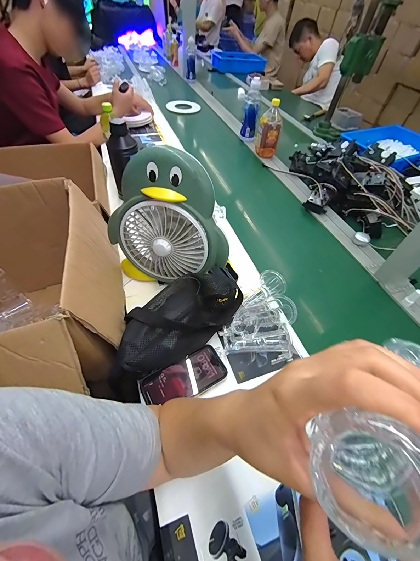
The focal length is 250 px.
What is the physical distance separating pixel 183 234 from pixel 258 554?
54.7 cm

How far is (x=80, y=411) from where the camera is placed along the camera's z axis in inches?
9.75

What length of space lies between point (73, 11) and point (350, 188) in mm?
1148

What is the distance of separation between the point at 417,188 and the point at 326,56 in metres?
1.59

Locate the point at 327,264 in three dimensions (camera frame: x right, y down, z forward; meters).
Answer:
(0.408, -0.057, 0.862)

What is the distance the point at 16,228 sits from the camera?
1.974 ft

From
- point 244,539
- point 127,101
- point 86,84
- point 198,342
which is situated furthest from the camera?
point 86,84

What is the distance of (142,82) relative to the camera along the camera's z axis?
141.0 centimetres

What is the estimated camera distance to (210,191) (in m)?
0.45

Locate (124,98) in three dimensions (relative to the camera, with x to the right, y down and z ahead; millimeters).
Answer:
(-356, -755, 1026)

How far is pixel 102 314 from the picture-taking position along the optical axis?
423mm

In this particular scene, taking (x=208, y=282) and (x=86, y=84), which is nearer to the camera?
(x=208, y=282)

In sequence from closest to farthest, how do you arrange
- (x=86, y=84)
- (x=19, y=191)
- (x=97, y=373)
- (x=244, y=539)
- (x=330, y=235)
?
(x=244, y=539), (x=97, y=373), (x=19, y=191), (x=330, y=235), (x=86, y=84)

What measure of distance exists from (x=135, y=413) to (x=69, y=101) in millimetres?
1507

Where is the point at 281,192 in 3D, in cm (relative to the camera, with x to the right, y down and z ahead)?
(26.3, -32.4, 91.4)

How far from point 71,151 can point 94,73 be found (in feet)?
3.28

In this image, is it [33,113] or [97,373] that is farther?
[33,113]

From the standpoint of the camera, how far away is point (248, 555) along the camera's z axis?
12.65 inches

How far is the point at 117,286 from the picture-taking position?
536 mm

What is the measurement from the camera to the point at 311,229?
2.869 ft

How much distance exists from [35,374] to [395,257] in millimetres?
754

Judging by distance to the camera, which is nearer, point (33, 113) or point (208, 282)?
point (208, 282)

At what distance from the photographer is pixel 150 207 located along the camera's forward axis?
0.45 m
